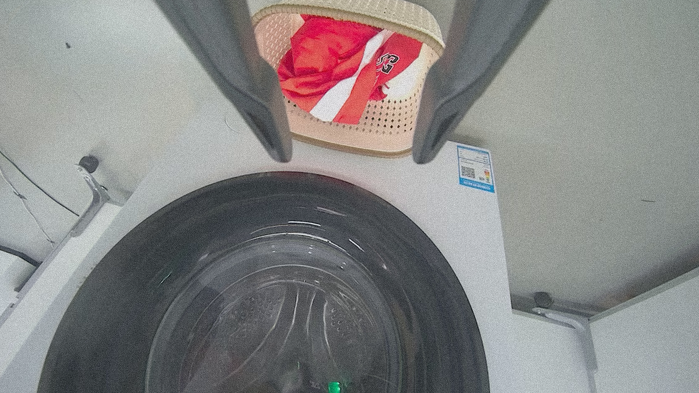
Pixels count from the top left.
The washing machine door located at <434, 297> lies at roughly 40.9 cm from the camera.
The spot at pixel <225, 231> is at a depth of 40.9 cm.
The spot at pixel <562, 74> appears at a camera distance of 42.7 cm.
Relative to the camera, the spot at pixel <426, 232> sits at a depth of 48.7 cm.
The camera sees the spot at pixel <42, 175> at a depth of 116.8 cm.
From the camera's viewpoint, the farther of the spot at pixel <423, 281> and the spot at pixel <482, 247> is the spot at pixel <482, 247>.
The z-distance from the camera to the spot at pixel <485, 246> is 49.0 cm.
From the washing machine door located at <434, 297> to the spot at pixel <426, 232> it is 11.0 cm.
